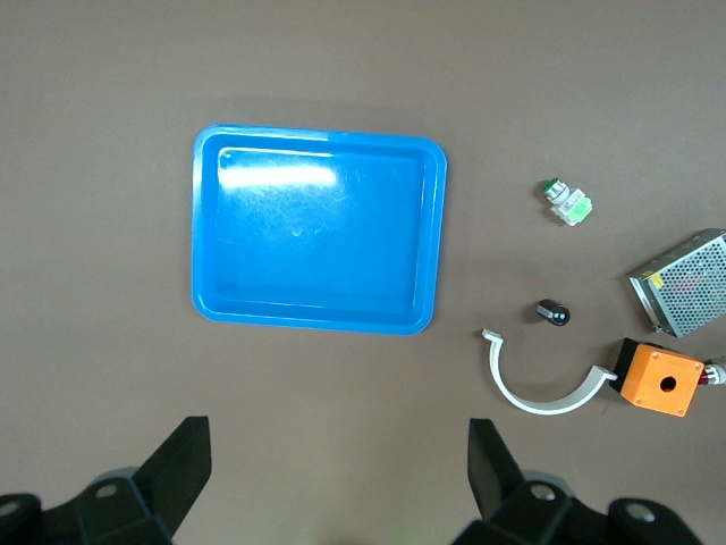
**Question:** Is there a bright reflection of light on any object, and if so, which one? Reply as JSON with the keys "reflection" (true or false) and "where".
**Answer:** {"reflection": true, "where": "upper left part of the blue tray"}

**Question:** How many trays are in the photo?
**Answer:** Just one

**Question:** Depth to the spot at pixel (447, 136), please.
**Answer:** 591 mm

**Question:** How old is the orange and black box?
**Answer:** I can't tell its age from a photo.

